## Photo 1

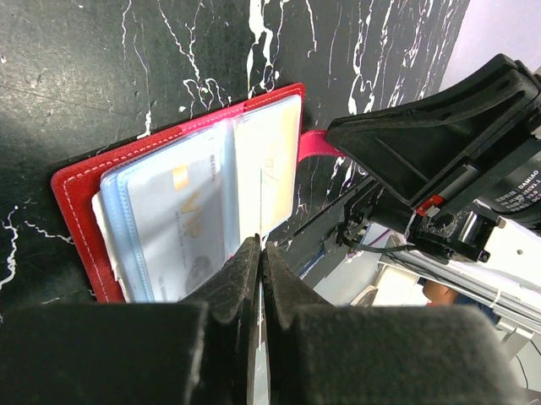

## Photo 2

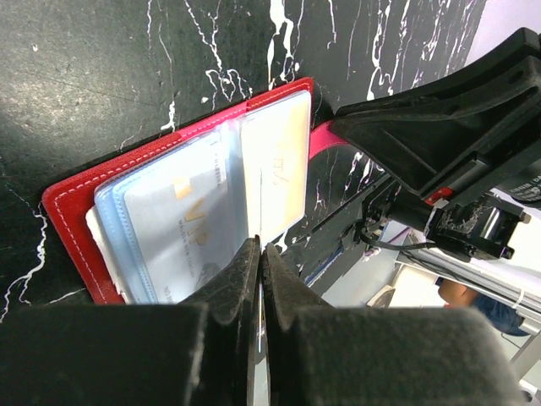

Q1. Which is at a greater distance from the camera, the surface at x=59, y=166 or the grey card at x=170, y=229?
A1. The grey card at x=170, y=229.

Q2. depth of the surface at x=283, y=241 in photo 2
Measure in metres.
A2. 0.267m.

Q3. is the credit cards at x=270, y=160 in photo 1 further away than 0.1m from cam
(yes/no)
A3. Yes.

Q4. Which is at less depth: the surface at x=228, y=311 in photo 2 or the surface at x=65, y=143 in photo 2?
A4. The surface at x=228, y=311 in photo 2.

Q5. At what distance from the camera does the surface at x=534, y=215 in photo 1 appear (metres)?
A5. 0.218m.

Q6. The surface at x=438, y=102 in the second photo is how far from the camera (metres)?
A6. 0.200m.

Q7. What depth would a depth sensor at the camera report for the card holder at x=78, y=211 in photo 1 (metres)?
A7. 0.121m.

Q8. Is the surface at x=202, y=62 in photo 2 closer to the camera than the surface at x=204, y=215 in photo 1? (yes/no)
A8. Yes.

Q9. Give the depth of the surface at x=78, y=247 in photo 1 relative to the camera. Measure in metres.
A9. 0.128m.

